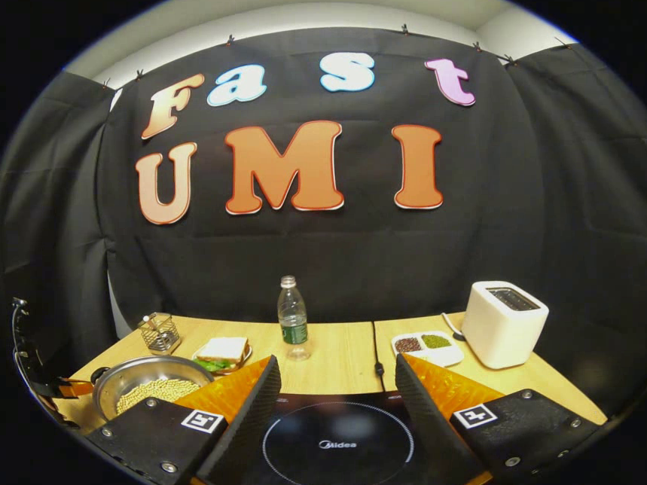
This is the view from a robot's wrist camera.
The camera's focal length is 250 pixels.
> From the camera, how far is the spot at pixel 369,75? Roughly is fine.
The camera depth at the spot at pixel 369,75 is 62 centimetres.
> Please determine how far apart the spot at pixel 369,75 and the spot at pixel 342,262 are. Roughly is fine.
distance from the spot at pixel 369,75 to the spot at pixel 342,262 is roughly 73 centimetres
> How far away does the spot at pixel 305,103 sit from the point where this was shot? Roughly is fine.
Looking through the camera, the spot at pixel 305,103 is about 65 centimetres away.
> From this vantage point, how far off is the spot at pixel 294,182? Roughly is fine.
In camera coordinates, the spot at pixel 294,182 has a depth of 69 centimetres.
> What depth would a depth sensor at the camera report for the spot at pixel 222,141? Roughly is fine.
The distance between the lens and the spot at pixel 222,141 is 67 centimetres.
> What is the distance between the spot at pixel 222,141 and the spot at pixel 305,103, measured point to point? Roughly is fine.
A string stretched from the spot at pixel 222,141 to the spot at pixel 305,103 would measure 30 centimetres.
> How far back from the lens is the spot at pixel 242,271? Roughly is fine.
The spot at pixel 242,271 lies at roughly 75 centimetres from the camera.
